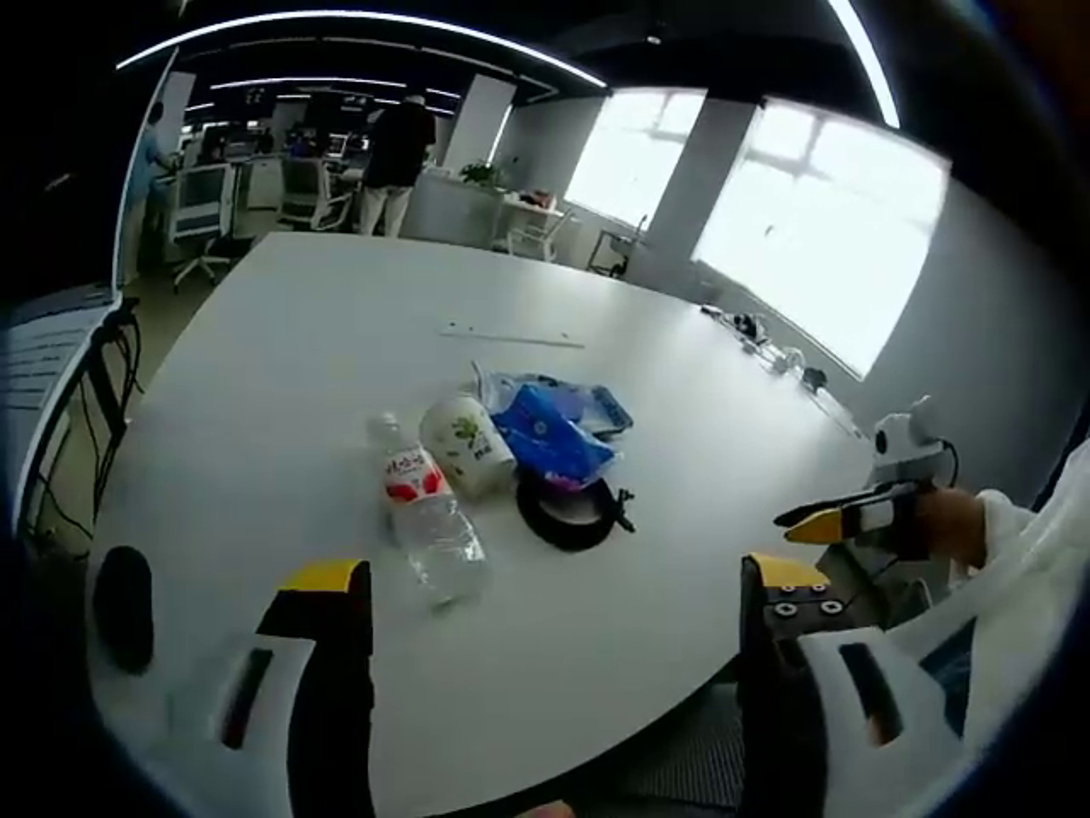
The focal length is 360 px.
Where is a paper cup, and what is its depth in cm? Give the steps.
Pixel: (460, 433)
Endpoints: (439, 403), (493, 488)
Apparent size = sqrt((493 - 439)^2 + (488 - 403)^2) = 101 px
Physical size: about 9.4 cm
Depth = focal length * physical size / apparent size = 360 * 9.4 / 101 = 33.5 cm
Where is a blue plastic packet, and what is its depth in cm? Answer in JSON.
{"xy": [550, 447], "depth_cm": 38.0}
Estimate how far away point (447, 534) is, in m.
0.239
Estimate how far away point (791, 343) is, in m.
2.081
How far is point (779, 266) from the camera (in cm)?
212.8
